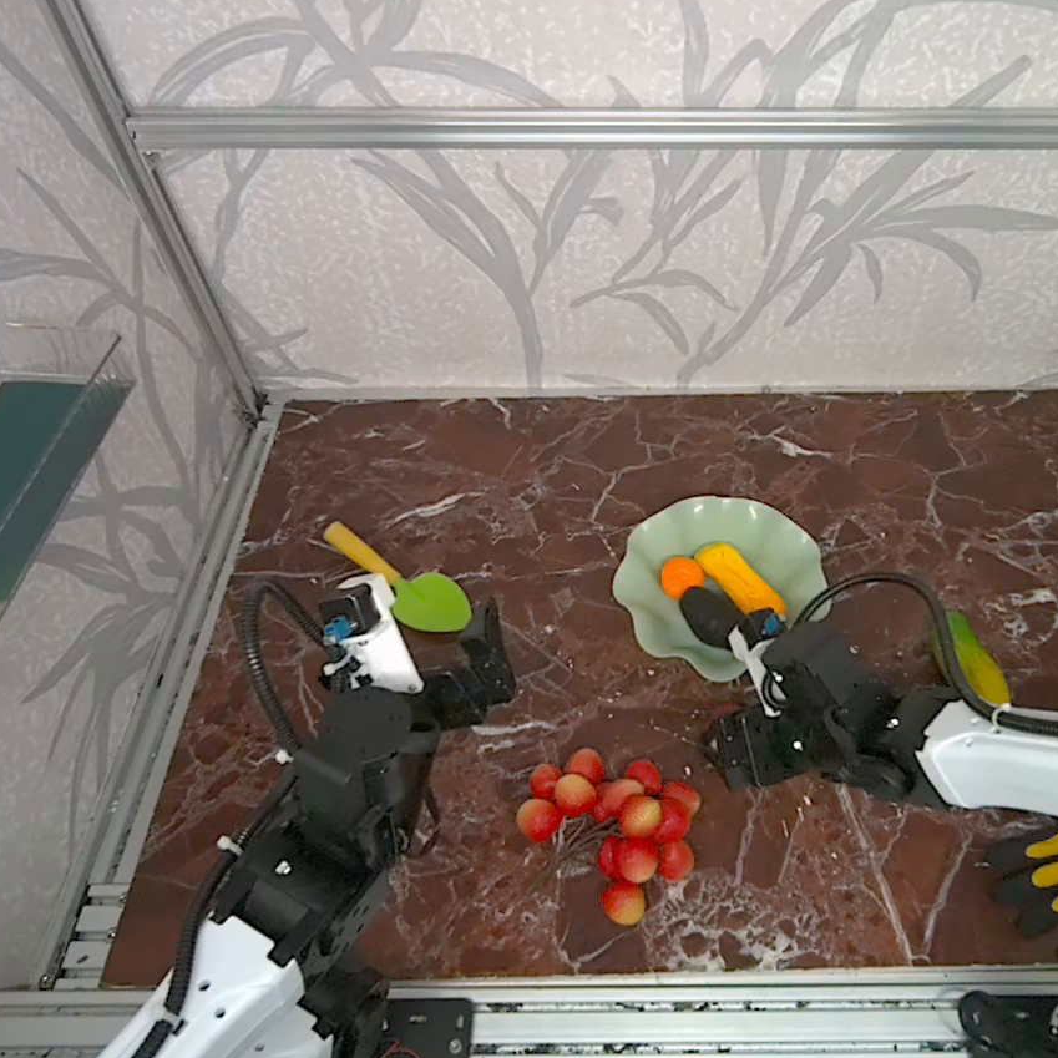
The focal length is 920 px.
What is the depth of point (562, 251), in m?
1.11
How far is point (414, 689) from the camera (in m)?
0.68
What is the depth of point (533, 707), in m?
0.95
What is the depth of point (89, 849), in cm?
90.9
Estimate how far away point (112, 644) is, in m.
0.98
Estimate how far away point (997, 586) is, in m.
1.06
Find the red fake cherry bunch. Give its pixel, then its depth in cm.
(634, 829), 78.3 cm
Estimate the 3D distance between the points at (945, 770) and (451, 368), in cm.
85.4
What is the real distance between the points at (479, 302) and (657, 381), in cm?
26.6
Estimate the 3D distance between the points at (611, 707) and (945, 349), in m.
0.67
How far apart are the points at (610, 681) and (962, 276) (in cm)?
66.1
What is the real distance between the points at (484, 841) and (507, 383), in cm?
62.2
